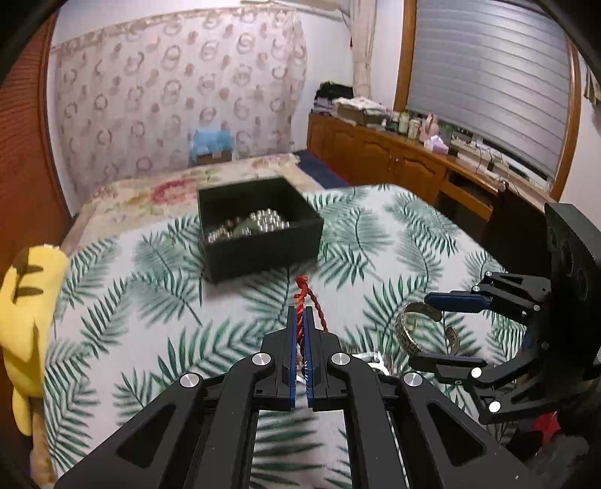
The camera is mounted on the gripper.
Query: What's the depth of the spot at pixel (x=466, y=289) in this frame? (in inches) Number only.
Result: 10
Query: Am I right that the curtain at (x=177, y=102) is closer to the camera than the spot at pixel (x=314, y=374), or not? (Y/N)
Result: N
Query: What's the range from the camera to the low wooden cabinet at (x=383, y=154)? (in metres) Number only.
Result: 1.44
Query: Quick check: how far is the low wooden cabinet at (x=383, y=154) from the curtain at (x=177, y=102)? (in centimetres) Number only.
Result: 169
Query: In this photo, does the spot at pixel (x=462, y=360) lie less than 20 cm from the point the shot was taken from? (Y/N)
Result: Y
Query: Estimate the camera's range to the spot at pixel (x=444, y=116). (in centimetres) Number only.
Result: 129
